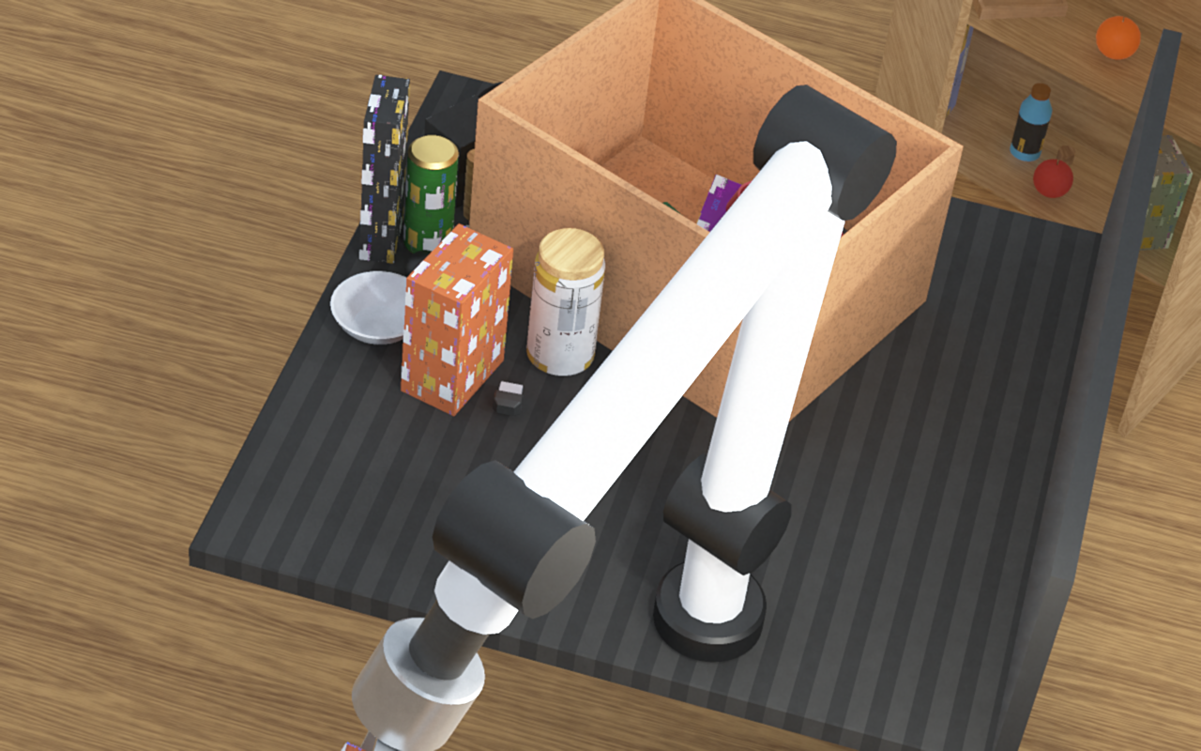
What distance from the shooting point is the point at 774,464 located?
2.364m

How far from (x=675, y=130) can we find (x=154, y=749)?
1073 mm

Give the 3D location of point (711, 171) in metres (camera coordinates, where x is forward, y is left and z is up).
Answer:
(2.981, -0.125, 0.230)

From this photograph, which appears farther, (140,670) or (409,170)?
(140,670)

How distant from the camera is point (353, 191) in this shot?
163.87 inches

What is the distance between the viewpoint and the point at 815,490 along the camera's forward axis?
2.667 meters

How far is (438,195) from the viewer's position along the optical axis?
279.1cm

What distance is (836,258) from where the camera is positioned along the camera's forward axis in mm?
2601

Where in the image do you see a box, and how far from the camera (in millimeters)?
(456, 318), 2600 millimeters

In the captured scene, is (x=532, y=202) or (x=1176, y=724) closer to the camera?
(x=532, y=202)

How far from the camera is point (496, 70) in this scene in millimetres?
4405

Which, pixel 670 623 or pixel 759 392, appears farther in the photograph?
pixel 670 623

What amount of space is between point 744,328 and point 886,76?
6.738 ft

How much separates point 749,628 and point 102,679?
1.256 m

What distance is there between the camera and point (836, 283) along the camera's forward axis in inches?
103.82

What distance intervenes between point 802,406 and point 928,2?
1405 millimetres

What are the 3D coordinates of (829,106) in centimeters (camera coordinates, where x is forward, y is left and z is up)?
(214.7, -18.6, 21.8)

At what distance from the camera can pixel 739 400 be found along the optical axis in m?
2.307

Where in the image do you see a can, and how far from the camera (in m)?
[430,192], 2.786 m
